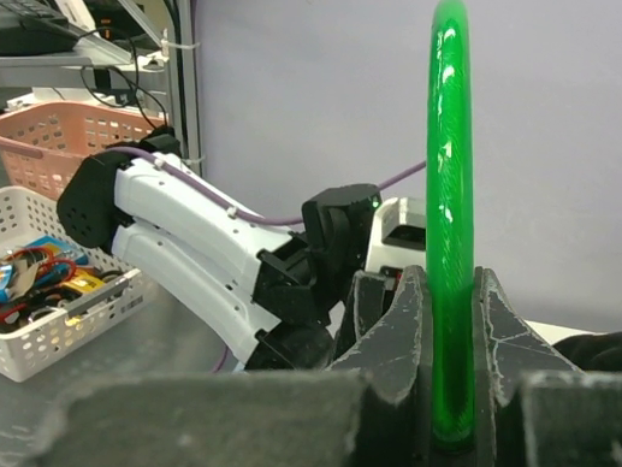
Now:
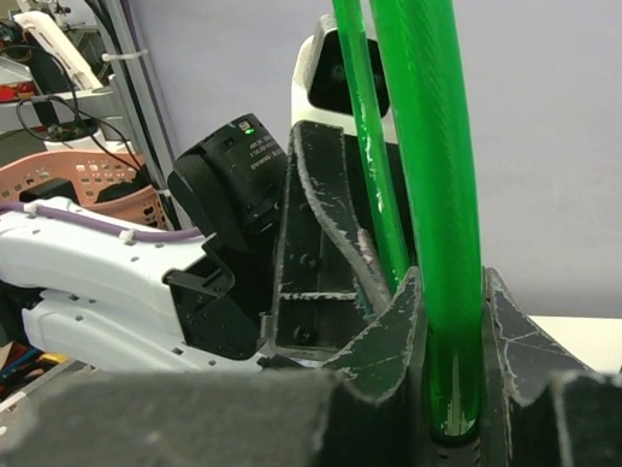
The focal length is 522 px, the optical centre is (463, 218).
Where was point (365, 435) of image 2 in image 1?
on the gripper
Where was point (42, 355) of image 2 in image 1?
[62, 282]
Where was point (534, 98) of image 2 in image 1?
[506, 143]
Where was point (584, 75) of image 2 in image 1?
[546, 134]
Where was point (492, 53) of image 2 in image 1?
[481, 104]
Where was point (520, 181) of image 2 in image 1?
[483, 203]
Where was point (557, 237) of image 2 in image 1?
[503, 251]
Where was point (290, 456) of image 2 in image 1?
on the gripper
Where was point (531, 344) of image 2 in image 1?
on the gripper
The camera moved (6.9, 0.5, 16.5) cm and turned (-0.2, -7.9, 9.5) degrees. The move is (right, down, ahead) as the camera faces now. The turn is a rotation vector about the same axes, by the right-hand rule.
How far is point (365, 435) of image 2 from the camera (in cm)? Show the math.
Match in image 1: it moves with the camera, so can't triangulate
Depth by eye ≈ 4.6 cm
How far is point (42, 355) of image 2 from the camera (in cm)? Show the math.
Match in image 1: (62, 282)
Lens distortion: small
Corrected for the turn = (62, 282) rotated by (0.2, 7.9, -9.5) degrees = (180, 329)
Shift in x = 180 − 42 = 138 px
Pixels from centre = 180 − 463 = -283 px
Depth = (focal length × move right − pixels from centre × move ahead) ÷ shift = (522 × 6.9 − (-283) × 16.5) ÷ 138 = (3601.8 − (-4669.5)) ÷ 138 = 8271.3 ÷ 138 = 59.9 cm
